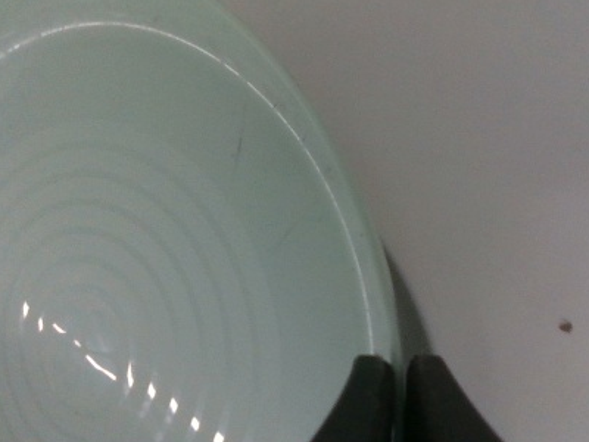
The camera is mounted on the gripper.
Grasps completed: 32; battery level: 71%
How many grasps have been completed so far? 32 grasps have been completed.
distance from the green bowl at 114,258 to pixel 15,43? 7.4 cm
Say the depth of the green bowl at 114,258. 18.8 cm
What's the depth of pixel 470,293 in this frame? 18.4 cm
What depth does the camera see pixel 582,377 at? 17.2 cm
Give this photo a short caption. Gripper at the rim of a pale green dish
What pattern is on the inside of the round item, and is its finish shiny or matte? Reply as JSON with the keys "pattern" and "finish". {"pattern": "concentric rings", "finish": "shiny"}
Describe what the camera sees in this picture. A pale green, glossy round dish fills the left side of the view, resting on a plain light grey surface. Two dark gripper fingertips at the bottom edge are on either side of its rim. A small brown speck lies on the surface to the right.
